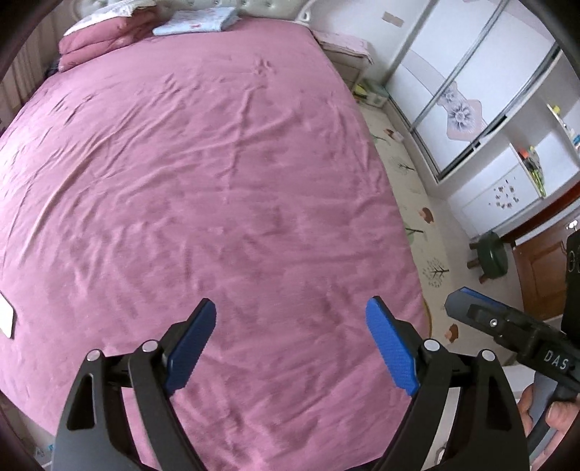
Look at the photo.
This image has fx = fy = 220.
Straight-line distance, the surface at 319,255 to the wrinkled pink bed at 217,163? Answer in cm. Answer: 25.3
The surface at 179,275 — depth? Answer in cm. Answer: 29.5
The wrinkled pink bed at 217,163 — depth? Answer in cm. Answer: 38.6
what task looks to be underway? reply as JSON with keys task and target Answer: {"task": "probably making or tidying the bed", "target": "pink bed sheet"}
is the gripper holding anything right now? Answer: No, there's nothing between its blue-tipped fingers.
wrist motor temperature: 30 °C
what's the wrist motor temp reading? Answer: 30 °C
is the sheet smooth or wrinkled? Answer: It's spread out flat but lightly wrinkled all over.
